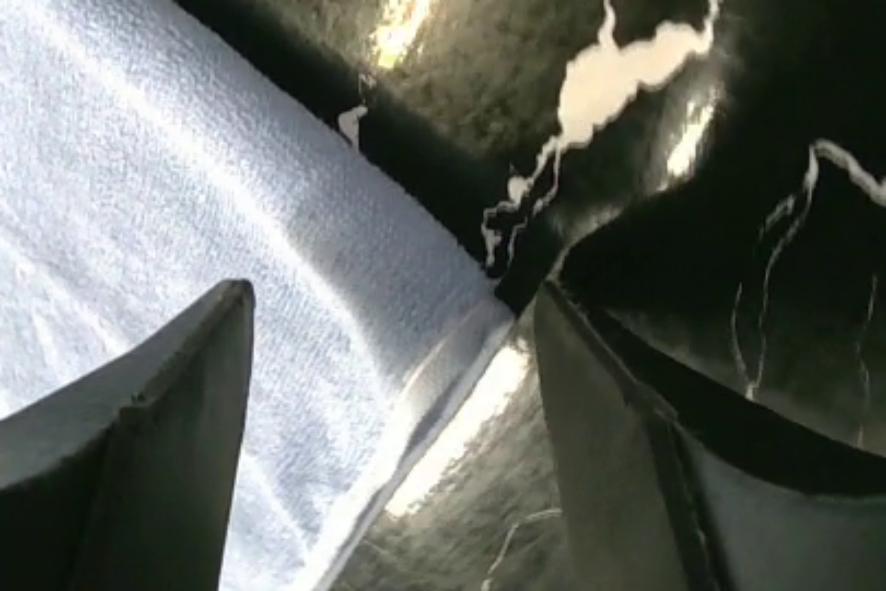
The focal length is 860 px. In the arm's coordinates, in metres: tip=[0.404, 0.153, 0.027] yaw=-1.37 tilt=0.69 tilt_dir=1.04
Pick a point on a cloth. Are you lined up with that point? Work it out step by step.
Cloth: pixel (22, 156)
Spot straight below the gripper: (419, 275)
Gap right in the picture ≈ -0.118 m
Gap up in the picture ≈ -0.003 m
Picture right, in the arm's axes = (cos(yaw), sin(yaw)) = (cos(-1.37), sin(-1.37)) = (0.199, -0.980)
Picture up, in the arm's axes = (-sin(yaw), cos(yaw)) = (0.980, 0.199)
Move = gap right · picture right + gap up · picture up = -0.118 · (0.199, -0.980) + (-0.003) · (0.980, 0.199) = (-0.026, 0.115) m
Goal = tip + move = (0.404, 0.153) + (-0.026, 0.115) = (0.378, 0.268) m
Length of the move = √((-0.026)² + 0.115²) = 0.118 m
Lined up (within 0.02 m)? 0.118 ≥ 0.02, so no
